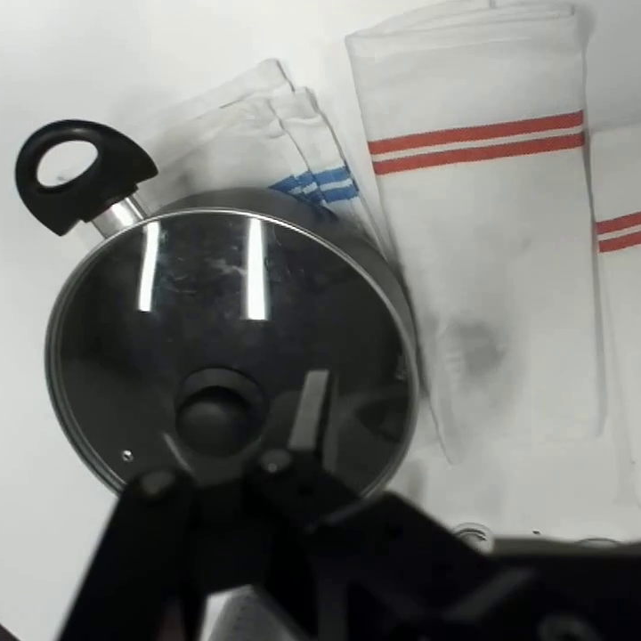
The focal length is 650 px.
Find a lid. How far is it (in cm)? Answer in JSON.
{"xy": [216, 305], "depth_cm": 40.4}
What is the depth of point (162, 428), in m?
0.44
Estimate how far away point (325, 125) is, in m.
0.46
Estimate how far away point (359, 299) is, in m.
0.40
